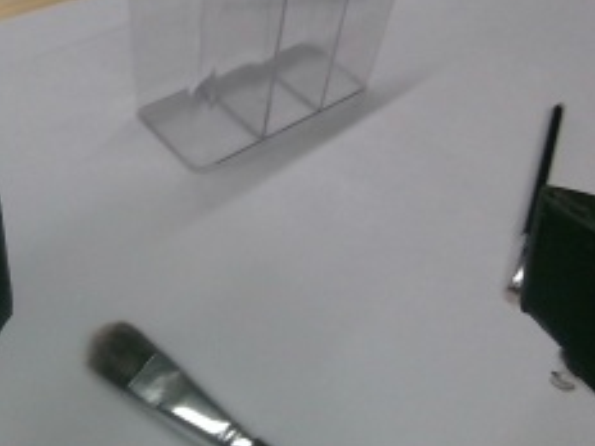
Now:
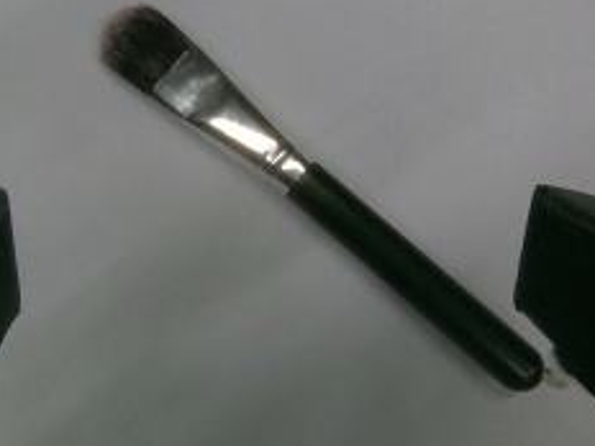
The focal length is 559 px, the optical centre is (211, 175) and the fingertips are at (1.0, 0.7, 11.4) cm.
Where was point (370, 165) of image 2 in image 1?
[303, 438]
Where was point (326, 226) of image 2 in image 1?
out of view
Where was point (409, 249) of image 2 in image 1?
out of view
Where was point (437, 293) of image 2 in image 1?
out of view
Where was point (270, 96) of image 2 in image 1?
[221, 389]
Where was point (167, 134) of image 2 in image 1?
[139, 423]
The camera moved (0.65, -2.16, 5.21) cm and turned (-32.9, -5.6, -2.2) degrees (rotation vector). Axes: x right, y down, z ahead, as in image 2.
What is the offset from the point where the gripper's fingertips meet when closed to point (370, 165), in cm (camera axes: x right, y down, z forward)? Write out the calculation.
In image 1: (303, 438)
Lens distortion: small
With the camera's turn undone = (303, 438) rotated by (32.9, 5.6, 2.2) degrees = (347, 105)
Shift in y = 105 - 165 = -60 px
Pixels from centre = 105 - 175 = -70 px
Depth = (focal length · move down - pixels from centre · move ahead) / shift = (559 · (-2.16) - (-70) · 5.21) / (-60) = (-1207.44 - (-364.7)) / (-60) = -842.74 / (-60) = 14.0 cm
Right of the camera = (x - centre x) · depth / focal length = (370 - 211) · 14.0 / 559 = 4.0 cm
Down from the camera = (y - centre y) · depth / focal length = (165 - 175) · 14.0 / 559 = -0.3 cm
Offset = (right, down, depth) - fingertips = (4.0, -0.3, 14.0) - (1.0, 0.7, 11.4) = (3.0, -1.0, 2.6) cm
Would closing now pinch that exact spot? no
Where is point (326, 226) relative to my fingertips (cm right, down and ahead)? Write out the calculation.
In image 1: out of view, so can't triangulate
Depth by eye ≈ 14.2 cm
Right of the camera = (x - centre x) · depth / focal length = (326 - 211) · 14.2 / 559 = 2.9 cm
Down from the camera = (y - centre y) · depth / focal length = (226 - 175) · 14.2 / 559 = 1.3 cm
Offset = (right, down, depth) - fingertips = (2.9, 1.3, 14.2) - (1.0, 0.7, 11.4) = (1.9, 0.6, 2.8) cm
Would closing now pinch that exact spot? no
